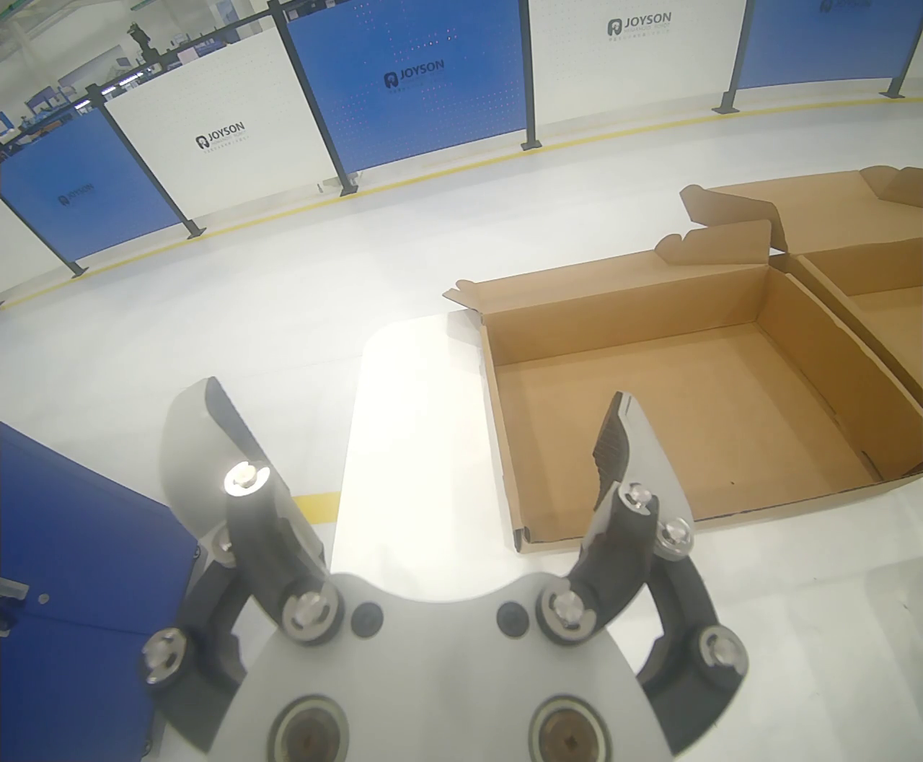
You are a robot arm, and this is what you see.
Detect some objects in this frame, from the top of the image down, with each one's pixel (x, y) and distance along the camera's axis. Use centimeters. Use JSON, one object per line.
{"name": "white partition panel", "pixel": [590, 57], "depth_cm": 217.7}
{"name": "blue partition panel", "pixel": [391, 81], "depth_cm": 226.3}
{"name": "white partition panel", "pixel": [234, 125], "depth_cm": 240.9}
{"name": "open cardboard box", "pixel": [756, 395], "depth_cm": 32.2}

